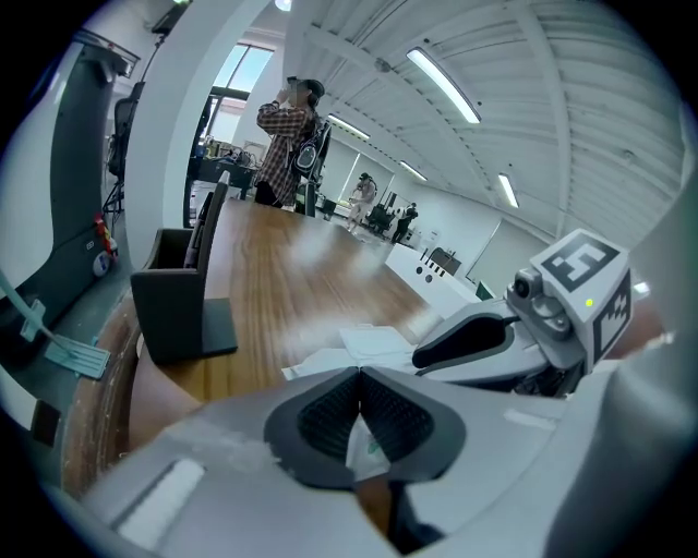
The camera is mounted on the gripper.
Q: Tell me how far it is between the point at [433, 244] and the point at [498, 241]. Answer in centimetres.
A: 192.1 centimetres.
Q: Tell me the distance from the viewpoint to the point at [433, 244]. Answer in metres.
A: 4.869 metres.
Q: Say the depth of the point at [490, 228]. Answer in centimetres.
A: 361.5 centimetres.
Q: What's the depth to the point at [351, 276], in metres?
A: 0.419 metres.
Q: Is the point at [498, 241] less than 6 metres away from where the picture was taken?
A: Yes.
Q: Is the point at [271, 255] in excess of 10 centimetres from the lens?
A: Yes.
